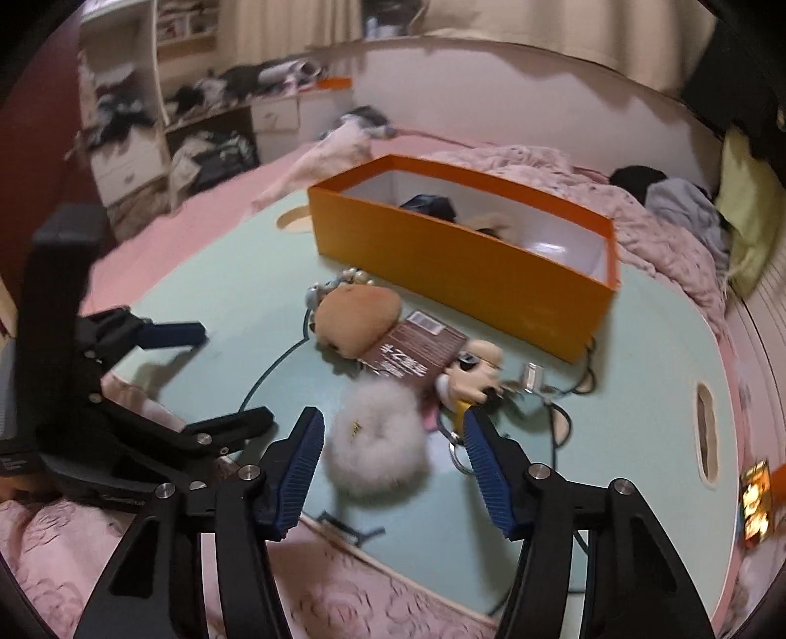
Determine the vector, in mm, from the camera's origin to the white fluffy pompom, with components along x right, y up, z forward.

(-6, -50, 125)

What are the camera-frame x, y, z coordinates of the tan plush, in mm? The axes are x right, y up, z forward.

(-20, 11, 173)

